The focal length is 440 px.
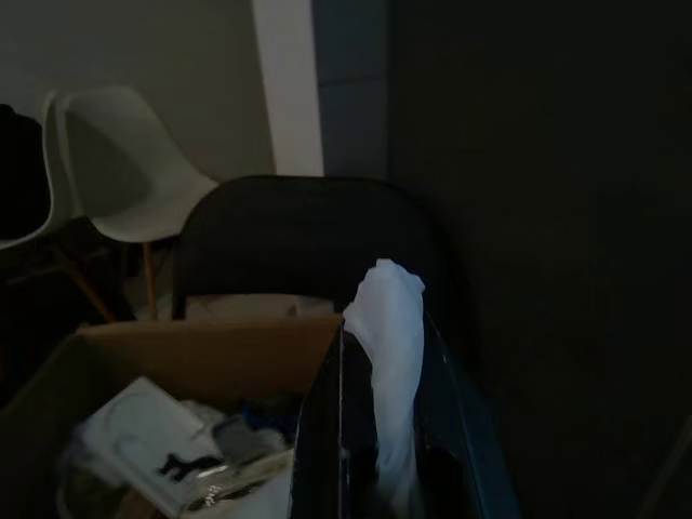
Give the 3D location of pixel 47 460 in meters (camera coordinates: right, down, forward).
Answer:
(-0.331, 0.231, 0.485)

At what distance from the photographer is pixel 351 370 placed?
0.251 feet

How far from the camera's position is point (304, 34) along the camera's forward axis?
59.0cm

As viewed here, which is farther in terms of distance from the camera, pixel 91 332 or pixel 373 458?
pixel 91 332

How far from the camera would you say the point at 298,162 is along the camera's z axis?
706mm

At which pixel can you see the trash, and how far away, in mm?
(387, 356), 76 mm

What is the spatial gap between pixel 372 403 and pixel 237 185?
0.649 metres

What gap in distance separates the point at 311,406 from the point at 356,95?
0.634 meters

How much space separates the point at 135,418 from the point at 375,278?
1.841 ft

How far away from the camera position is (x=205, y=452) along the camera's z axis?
50.9 cm

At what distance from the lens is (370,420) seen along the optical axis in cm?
7.0

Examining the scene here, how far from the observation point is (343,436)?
0.067m

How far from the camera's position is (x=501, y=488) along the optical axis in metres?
0.063

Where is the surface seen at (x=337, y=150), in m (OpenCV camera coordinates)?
(-0.013, -0.154, 0.672)

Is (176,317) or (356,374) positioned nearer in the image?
(356,374)

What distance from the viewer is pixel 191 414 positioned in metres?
0.549

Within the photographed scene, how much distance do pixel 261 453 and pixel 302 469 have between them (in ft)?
1.610

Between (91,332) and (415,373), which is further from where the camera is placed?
(91,332)
